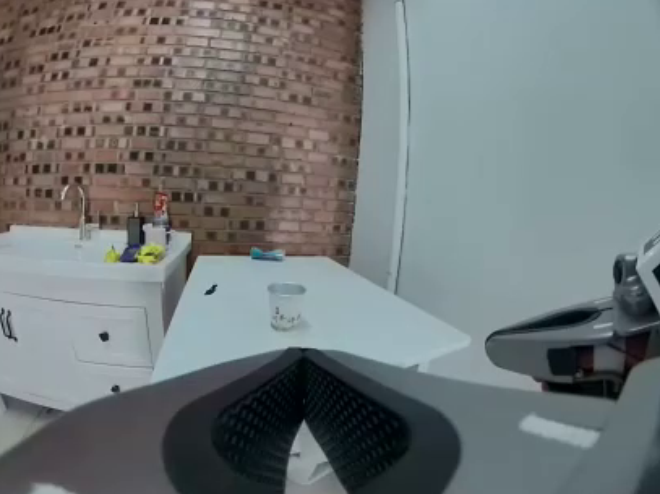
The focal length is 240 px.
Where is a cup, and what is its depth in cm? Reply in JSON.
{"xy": [281, 311], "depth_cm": 42.9}
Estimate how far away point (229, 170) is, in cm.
112.2
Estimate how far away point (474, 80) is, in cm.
60.0
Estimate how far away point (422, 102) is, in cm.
82.4
